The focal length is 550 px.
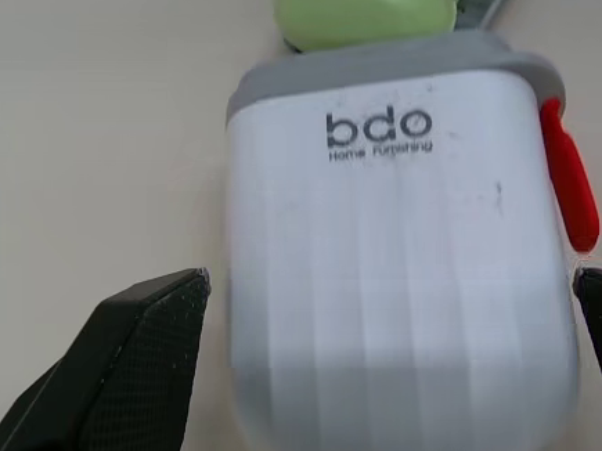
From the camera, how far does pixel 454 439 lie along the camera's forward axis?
0.081m

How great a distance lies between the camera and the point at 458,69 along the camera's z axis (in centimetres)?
10.5

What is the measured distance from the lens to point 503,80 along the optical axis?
104 mm

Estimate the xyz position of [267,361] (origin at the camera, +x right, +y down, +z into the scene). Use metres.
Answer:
(-0.005, 0.023, 0.091)

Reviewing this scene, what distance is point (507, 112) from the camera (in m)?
0.101

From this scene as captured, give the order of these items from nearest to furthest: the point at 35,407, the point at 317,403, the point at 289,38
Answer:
the point at 35,407 → the point at 317,403 → the point at 289,38

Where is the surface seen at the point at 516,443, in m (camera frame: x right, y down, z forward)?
(0.034, 0.034, 0.080)

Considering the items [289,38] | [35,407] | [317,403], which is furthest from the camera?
[289,38]

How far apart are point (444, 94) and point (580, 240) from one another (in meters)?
0.041

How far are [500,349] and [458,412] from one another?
0.012 meters

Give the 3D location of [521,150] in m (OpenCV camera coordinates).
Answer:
(0.041, -0.014, 0.099)

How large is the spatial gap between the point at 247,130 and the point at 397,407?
2.45 inches

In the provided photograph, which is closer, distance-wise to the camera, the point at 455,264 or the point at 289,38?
the point at 455,264

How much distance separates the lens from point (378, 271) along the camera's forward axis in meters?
0.092

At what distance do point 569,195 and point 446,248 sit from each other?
0.036 meters

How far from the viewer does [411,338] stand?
85 millimetres

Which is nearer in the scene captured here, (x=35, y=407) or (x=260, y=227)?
(x=35, y=407)

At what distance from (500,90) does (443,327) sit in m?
0.049

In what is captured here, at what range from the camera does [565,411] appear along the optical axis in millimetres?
82

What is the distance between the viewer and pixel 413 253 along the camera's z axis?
0.092m

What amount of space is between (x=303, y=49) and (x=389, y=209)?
0.068 meters

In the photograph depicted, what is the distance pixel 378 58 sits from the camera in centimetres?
11.2
